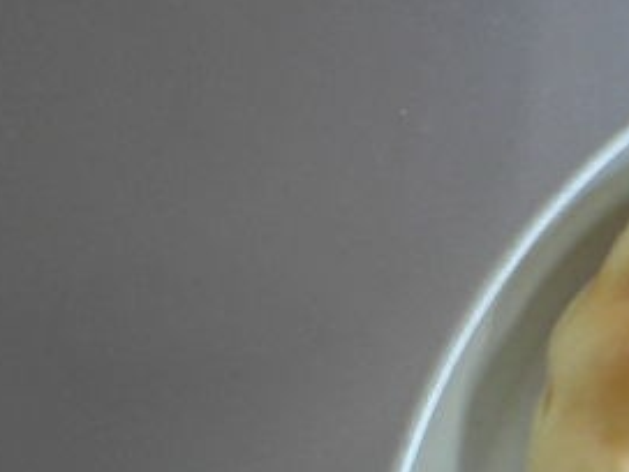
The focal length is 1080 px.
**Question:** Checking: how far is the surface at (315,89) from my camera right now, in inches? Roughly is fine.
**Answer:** The estimated depth of the surface at (315,89) from the camera is 11 in.

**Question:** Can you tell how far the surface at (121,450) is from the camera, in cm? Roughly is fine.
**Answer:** The range from the camera to the surface at (121,450) is 28 cm.

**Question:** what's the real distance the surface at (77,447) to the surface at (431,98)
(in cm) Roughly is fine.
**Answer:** The distance from the surface at (77,447) to the surface at (431,98) is 14 cm.

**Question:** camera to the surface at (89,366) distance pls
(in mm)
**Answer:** Looking through the camera, the surface at (89,366) is about 277 mm away.

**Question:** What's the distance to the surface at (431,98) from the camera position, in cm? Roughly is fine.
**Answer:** Relative to the camera, the surface at (431,98) sits at a depth of 31 cm.

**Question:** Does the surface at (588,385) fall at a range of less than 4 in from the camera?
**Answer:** No

